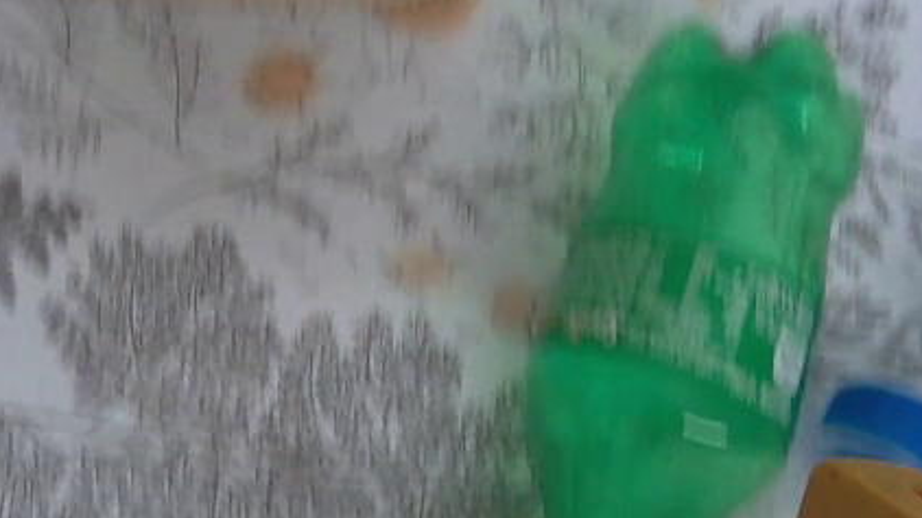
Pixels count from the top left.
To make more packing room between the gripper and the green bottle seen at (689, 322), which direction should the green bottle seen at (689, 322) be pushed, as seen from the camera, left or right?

Right

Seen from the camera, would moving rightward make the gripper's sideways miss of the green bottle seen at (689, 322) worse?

No

